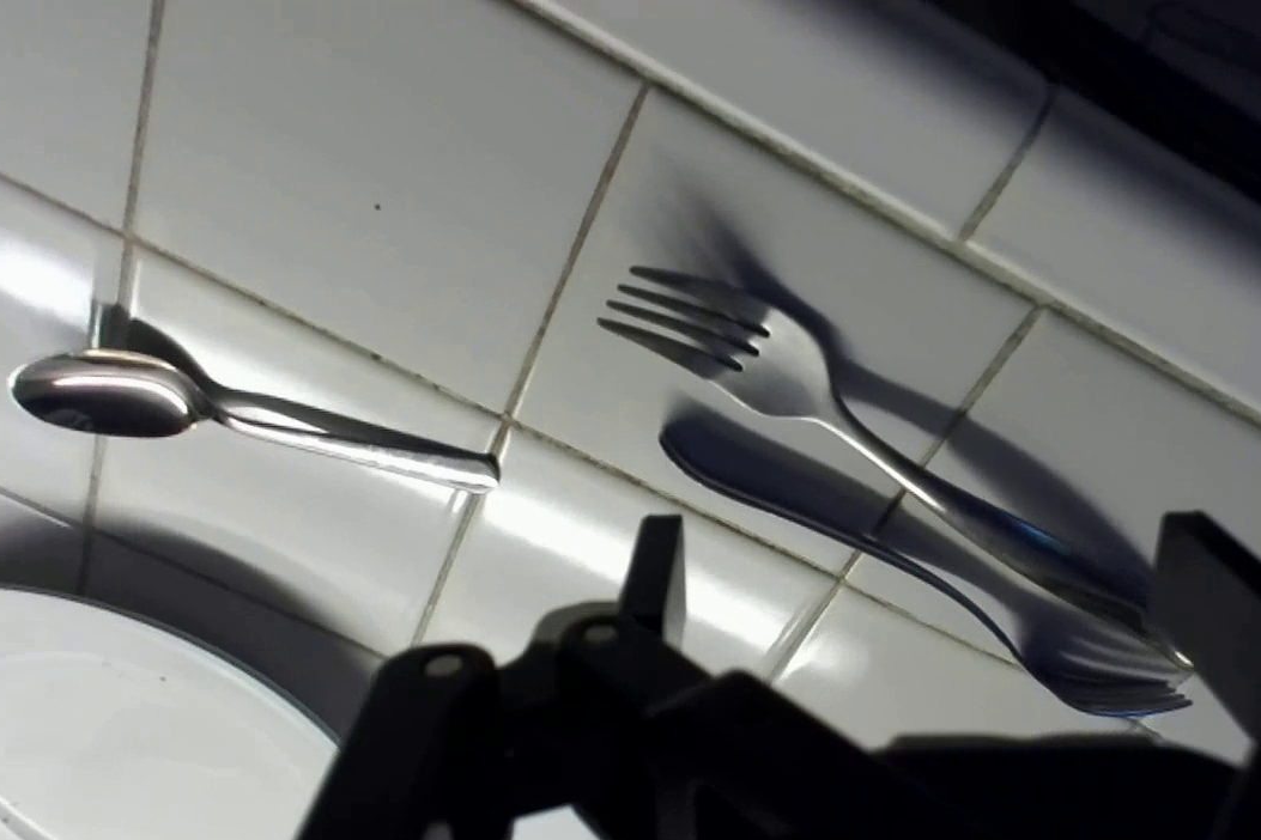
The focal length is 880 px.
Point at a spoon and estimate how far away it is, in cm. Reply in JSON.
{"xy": [116, 393], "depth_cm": 25.4}
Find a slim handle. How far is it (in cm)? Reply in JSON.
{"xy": [462, 470], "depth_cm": 26.2}
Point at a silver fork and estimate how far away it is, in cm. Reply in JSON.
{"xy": [719, 330], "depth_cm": 23.3}
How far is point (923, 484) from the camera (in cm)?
23.7
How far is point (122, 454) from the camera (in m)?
0.28
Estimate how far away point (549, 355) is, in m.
0.24
